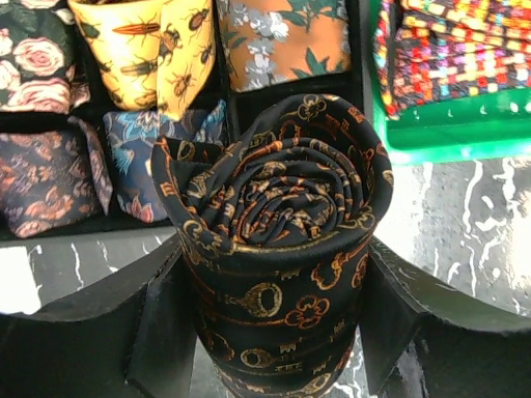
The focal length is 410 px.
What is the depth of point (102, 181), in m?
0.244
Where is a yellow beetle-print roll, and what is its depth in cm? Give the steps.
Position in the image: (146, 30)
Opposite edges: (94, 55), (213, 41)
Apparent size = √((213 - 94)² + (55 - 41)²) = 120 px
True size ≈ 6.9 cm
Depth = focal length × true size / apparent size = 410 × 6.9 / 120 = 23.6 cm
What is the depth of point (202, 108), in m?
0.263
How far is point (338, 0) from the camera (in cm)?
23.2
